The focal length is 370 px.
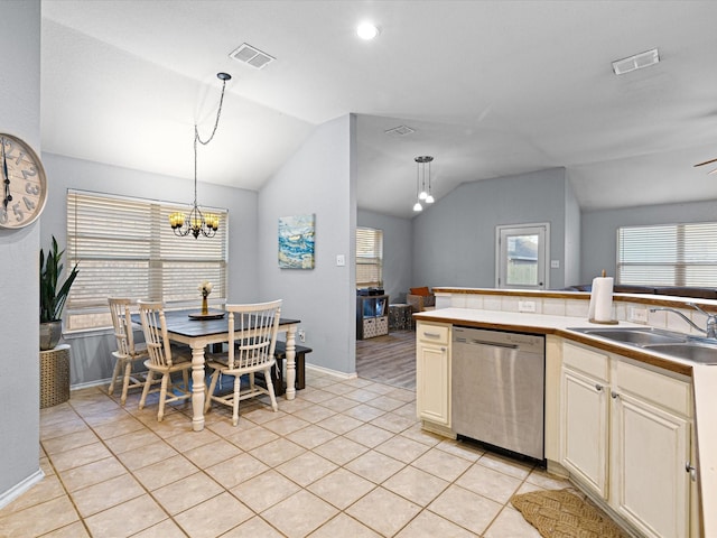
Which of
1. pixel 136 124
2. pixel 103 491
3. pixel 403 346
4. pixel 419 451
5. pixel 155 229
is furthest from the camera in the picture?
pixel 403 346

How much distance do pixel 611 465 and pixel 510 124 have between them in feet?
13.0

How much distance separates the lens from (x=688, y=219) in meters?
6.78

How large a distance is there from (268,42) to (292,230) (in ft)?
7.77

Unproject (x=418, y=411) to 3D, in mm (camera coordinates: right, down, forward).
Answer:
(458, 1092, 2844)

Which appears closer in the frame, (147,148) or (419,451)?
(419,451)

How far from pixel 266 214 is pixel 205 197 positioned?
0.85 metres

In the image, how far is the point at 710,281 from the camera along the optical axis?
661cm

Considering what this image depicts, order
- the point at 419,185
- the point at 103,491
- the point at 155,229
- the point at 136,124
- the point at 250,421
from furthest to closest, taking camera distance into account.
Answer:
the point at 419,185
the point at 155,229
the point at 136,124
the point at 250,421
the point at 103,491

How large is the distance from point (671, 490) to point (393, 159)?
535 centimetres

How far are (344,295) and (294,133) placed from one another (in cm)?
212

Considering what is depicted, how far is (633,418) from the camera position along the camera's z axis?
164cm

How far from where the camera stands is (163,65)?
3316 millimetres

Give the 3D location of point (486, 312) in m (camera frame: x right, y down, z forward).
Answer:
(1.02, 0.34, 2.97)

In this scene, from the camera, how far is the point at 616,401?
69.2 inches

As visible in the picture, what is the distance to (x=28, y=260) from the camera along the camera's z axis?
2143 mm

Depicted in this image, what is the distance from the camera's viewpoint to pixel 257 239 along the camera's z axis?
5594 millimetres

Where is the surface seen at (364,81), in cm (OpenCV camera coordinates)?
(6, -179, 354)

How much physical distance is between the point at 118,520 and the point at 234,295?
3660mm

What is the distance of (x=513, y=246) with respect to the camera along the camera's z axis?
688 centimetres

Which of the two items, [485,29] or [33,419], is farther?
[485,29]

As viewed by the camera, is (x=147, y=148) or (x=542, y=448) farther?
(x=147, y=148)

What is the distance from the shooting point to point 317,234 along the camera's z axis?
465cm
